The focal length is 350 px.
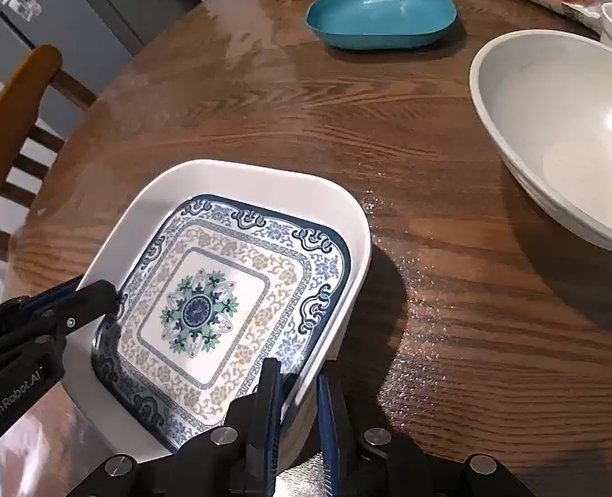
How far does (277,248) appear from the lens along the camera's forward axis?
0.159m

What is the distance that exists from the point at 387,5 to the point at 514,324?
0.306 metres

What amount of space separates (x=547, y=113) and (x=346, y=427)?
20.0cm

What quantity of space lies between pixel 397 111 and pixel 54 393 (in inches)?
12.58

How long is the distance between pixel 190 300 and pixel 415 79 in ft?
0.680

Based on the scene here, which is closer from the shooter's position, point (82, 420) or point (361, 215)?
point (361, 215)

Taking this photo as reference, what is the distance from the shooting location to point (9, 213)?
103.6cm

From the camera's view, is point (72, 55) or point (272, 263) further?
point (72, 55)

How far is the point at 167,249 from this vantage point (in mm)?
183

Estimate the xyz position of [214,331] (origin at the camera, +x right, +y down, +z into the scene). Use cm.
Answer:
(-4.1, 3.7, 14.9)

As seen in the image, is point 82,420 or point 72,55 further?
point 72,55

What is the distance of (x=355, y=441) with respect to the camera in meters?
0.075

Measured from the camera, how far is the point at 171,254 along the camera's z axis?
0.589 feet

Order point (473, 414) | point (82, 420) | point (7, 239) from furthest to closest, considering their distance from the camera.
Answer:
point (7, 239) → point (82, 420) → point (473, 414)

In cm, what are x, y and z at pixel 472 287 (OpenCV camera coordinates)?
(7.6, 1.7, 14.5)

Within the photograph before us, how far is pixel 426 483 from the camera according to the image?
57 mm

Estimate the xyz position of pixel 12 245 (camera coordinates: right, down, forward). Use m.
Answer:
(-0.377, -0.015, 0.329)

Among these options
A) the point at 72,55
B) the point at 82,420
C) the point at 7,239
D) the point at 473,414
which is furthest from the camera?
the point at 72,55

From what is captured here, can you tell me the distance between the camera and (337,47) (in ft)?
0.825

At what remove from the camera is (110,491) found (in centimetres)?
5.1

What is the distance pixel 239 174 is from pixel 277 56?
0.182 m

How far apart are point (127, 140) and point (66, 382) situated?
25.5 centimetres

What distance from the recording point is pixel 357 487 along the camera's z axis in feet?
0.208
